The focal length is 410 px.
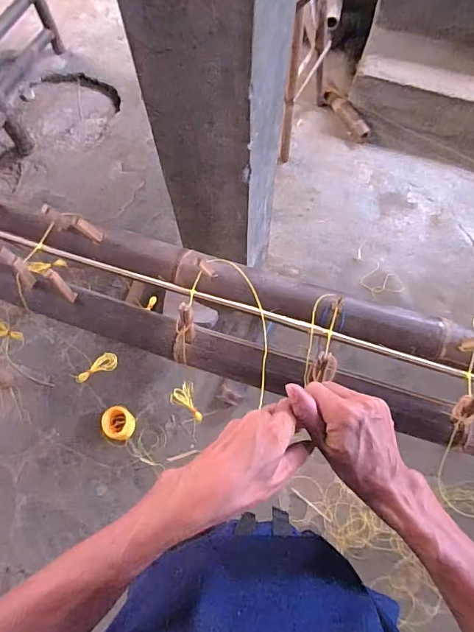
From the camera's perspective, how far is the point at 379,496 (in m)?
0.360

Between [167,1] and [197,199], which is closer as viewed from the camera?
[167,1]

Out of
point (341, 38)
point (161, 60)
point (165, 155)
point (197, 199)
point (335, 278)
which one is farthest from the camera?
point (341, 38)

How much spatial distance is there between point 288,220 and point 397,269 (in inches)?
18.24

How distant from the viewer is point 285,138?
5.493 feet

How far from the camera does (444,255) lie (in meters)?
1.635

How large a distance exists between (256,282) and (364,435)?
0.979 ft

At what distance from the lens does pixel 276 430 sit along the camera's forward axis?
348 millimetres

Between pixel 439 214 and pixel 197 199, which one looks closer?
pixel 197 199

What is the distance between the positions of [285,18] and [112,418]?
1155 mm

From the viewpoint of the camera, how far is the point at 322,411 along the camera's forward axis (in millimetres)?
368

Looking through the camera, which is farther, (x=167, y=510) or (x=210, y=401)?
(x=210, y=401)

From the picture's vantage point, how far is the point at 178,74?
68.6cm

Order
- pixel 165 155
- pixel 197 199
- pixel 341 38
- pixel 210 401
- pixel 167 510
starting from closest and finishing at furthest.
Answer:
pixel 167 510 → pixel 165 155 → pixel 197 199 → pixel 210 401 → pixel 341 38

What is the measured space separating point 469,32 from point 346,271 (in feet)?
3.569

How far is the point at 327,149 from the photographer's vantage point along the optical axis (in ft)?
5.858

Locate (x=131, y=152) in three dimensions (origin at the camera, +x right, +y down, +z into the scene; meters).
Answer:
(-0.469, -0.723, 1.830)

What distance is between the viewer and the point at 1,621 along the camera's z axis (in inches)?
11.92

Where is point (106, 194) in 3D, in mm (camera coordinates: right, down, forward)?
(-547, -507, 1727)

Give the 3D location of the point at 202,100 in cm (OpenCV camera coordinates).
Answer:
(-6.0, -37.4, 71.7)

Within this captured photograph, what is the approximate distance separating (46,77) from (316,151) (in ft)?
4.390

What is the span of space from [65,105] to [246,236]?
142.9 cm

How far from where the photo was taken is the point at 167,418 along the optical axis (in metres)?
1.415
